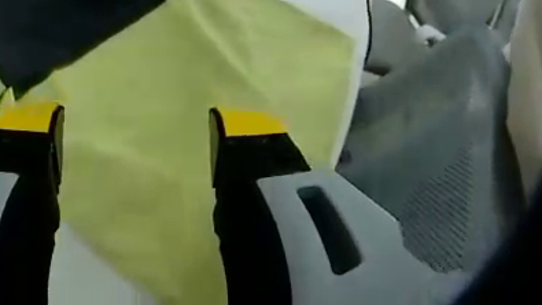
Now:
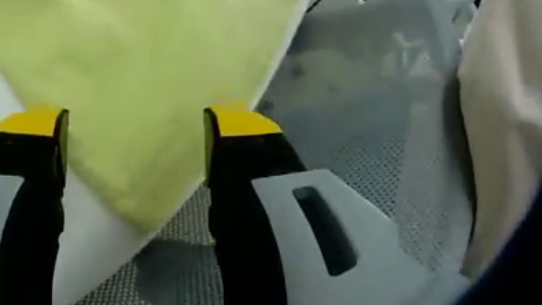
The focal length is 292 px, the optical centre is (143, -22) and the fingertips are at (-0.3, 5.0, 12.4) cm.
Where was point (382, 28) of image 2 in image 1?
[435, 80]
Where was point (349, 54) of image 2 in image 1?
[406, 118]
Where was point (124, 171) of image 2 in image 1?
[170, 274]
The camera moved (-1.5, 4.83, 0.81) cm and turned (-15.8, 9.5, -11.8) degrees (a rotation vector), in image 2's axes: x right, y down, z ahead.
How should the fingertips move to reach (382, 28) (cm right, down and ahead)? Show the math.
Same point in image 1: (435, 80)
Lens distortion: too large to triangulate
Estimated depth ≈ 22.0 cm
Right of the camera ≈ 24.4 cm
Down from the camera ≈ 5.0 cm
Offset = (right, down, depth) − fingertips = (24.4, 5.0, 22.0) − (-0.3, 5.0, 12.4) = (24.7, 0.0, 9.6) cm
Between the fingers? no
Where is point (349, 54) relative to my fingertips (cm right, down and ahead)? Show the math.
Same point in image 1: (406, 118)
Lens distortion: too large to triangulate
Estimated depth ≈ 23.5 cm
Right of the camera ≈ 21.0 cm
Down from the camera ≈ 7.7 cm
Offset = (right, down, depth) − fingertips = (21.0, 7.7, 23.5) − (-0.3, 5.0, 12.4) = (21.3, 2.7, 11.1) cm
Between the fingers? no
